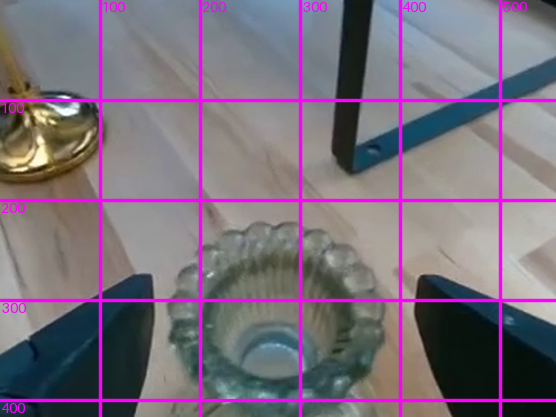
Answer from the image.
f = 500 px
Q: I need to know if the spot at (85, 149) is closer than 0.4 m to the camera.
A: Yes
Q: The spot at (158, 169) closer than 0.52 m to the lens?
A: Yes
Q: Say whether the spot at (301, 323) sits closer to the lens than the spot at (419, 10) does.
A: Yes
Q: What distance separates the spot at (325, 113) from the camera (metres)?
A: 0.268 m
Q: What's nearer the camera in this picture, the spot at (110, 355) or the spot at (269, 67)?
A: The spot at (110, 355)
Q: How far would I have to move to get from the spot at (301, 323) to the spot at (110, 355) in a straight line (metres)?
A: 0.040 m
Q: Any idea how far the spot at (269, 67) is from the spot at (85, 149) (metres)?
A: 0.118 m
